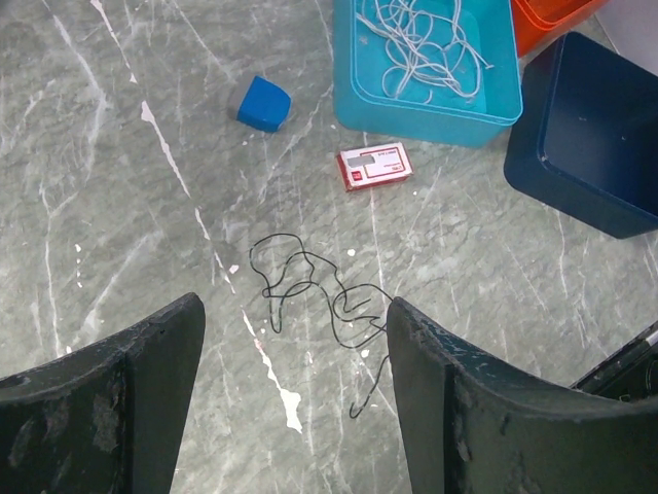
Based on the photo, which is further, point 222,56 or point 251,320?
point 222,56

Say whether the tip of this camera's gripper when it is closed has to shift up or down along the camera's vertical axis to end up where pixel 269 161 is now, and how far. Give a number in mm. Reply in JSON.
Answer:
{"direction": "up", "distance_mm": 101}

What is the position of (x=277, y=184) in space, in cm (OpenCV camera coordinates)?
(-5.0, -5.9, 42.1)

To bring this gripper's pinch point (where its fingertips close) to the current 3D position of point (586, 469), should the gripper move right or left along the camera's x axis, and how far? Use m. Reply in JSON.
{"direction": "right", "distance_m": 0.039}

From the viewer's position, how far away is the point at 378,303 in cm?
42.4

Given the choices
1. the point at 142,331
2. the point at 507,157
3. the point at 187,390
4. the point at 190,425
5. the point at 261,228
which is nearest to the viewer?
the point at 142,331

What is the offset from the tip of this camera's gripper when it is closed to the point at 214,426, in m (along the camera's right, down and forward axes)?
(-0.082, 0.128, 0.208)

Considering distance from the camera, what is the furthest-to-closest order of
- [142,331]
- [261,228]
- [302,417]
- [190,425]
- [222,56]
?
[222,56], [261,228], [302,417], [190,425], [142,331]

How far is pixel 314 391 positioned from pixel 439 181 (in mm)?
251

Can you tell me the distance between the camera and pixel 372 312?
1.379ft

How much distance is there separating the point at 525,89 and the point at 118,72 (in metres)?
0.44

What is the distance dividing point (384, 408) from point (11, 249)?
0.34 m

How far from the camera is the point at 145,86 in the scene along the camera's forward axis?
405 millimetres

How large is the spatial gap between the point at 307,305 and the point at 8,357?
9.44 inches

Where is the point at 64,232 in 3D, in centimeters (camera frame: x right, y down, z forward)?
(-21.9, -1.2, 35.6)

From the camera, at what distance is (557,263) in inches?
19.58

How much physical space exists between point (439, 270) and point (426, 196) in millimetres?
79

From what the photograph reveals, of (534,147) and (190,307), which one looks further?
(534,147)

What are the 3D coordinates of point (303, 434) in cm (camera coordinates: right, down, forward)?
(-2.2, 16.0, 37.7)

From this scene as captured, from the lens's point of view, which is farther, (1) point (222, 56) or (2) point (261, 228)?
(1) point (222, 56)

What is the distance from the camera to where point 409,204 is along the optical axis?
0.46 m

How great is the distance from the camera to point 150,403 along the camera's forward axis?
9.8cm

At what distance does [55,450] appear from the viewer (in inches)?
2.43

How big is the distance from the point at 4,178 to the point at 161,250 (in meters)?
0.14

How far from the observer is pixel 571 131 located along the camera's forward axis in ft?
1.80

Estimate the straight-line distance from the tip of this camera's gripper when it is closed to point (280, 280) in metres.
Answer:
0.25

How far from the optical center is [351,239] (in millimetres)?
431
